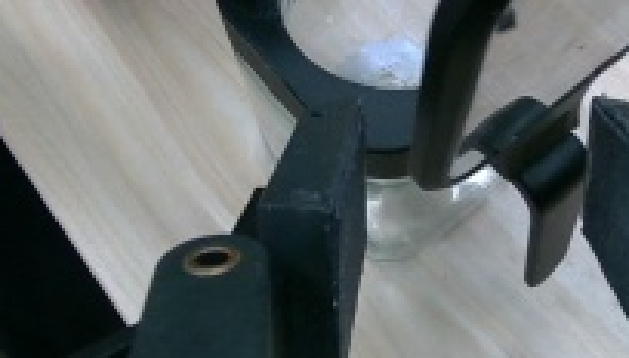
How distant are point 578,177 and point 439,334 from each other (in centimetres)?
8.5

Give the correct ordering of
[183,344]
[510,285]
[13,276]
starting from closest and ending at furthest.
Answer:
[183,344]
[510,285]
[13,276]

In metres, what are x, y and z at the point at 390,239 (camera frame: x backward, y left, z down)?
(-0.206, -0.024, 0.018)

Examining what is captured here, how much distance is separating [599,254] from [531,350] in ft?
0.380

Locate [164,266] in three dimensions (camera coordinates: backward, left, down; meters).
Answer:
(-0.073, 0.015, 0.009)

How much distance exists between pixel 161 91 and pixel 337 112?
0.169 meters

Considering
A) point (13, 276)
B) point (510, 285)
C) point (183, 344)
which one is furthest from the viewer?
point (13, 276)

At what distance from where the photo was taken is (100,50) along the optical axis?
0.872ft

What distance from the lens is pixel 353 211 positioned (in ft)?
0.281

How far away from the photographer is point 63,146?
0.819 ft

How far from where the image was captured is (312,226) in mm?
74

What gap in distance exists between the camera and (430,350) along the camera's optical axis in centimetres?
20.6

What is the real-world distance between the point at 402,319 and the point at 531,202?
0.263ft

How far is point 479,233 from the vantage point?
21.9 cm

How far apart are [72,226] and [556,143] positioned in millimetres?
164

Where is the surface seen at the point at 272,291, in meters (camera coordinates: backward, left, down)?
(-0.070, 0.004, 0.011)

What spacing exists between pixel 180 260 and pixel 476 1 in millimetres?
42

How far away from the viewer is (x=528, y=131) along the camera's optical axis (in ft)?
0.437

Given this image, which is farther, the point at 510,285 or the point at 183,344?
the point at 510,285

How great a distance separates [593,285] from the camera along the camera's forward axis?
20.7 cm

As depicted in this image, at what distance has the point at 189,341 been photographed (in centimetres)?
6.2

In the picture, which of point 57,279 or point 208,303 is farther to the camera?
point 57,279

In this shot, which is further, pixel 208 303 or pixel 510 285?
pixel 510 285
